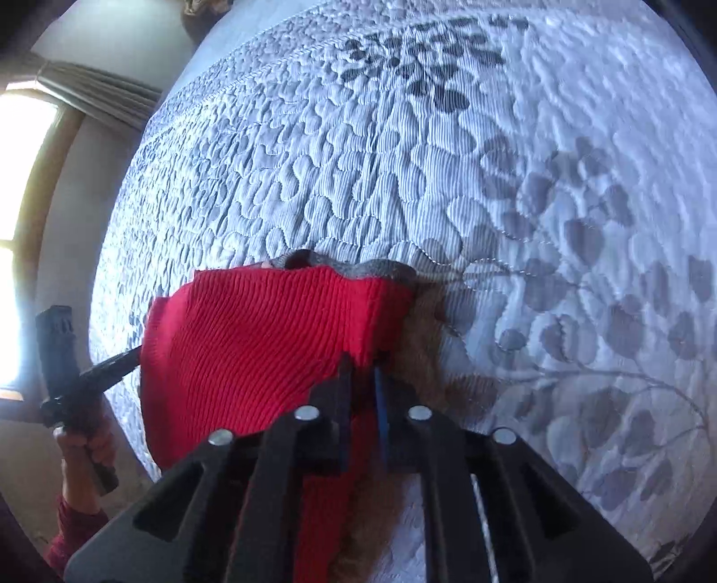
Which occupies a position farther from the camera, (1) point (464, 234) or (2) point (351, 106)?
(2) point (351, 106)

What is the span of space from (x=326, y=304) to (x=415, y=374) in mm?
57

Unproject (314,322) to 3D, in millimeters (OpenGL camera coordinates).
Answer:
(-23, -14, -138)

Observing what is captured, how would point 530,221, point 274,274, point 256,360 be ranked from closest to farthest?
point 530,221 < point 256,360 < point 274,274

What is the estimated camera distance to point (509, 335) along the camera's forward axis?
0.360 ft

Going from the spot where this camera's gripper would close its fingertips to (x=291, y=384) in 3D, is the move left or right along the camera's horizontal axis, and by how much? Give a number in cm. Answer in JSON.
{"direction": "left", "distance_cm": 3.4}

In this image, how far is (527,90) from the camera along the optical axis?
11.3cm

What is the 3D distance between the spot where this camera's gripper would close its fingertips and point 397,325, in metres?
0.03

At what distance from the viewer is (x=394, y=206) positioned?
5.94 inches

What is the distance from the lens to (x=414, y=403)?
0.277 feet

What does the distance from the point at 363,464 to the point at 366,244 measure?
0.12 m

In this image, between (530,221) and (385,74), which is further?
(385,74)

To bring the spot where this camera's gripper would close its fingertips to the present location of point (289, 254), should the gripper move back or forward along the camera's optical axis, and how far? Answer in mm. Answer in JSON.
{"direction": "forward", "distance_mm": 40}

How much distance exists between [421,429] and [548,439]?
0.245ft

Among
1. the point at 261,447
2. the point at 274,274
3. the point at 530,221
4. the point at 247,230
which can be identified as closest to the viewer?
the point at 261,447

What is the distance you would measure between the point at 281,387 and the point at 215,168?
0.26 meters

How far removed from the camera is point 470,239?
0.13 m

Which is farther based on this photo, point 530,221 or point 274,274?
point 274,274

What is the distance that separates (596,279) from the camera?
0.299 ft

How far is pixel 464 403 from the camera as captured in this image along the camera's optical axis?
0.11 meters

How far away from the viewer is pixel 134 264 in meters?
0.34

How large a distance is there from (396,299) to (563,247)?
0.280 ft

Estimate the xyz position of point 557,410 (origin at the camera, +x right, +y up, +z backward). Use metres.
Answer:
(0.087, -0.051, -0.091)

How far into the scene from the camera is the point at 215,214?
23.8 cm

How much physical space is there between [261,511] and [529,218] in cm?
14.9

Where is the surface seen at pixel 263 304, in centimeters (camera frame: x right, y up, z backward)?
(-5.6, -0.6, -15.4)

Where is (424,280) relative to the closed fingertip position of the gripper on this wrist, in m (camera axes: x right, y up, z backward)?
(0.031, 0.044, -0.006)
